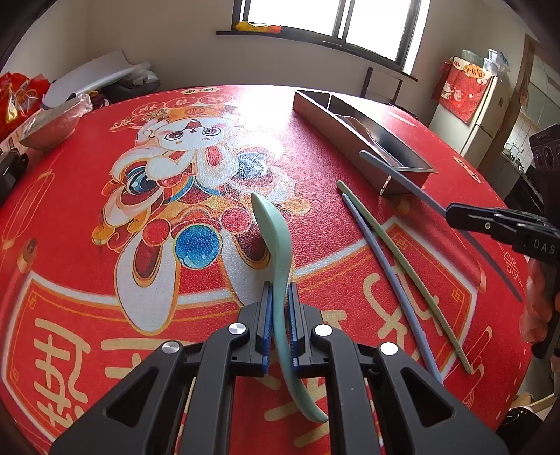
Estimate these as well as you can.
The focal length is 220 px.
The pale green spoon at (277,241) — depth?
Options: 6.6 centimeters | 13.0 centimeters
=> 13.0 centimeters
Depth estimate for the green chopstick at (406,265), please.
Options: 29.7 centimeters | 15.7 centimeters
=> 15.7 centimeters
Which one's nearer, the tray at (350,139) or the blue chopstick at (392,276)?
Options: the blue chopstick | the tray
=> the blue chopstick
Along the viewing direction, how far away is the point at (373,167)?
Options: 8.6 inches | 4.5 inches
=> 8.6 inches
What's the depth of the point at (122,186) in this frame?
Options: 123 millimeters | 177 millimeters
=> 177 millimeters
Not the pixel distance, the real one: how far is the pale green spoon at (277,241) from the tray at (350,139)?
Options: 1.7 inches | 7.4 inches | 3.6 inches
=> 7.4 inches
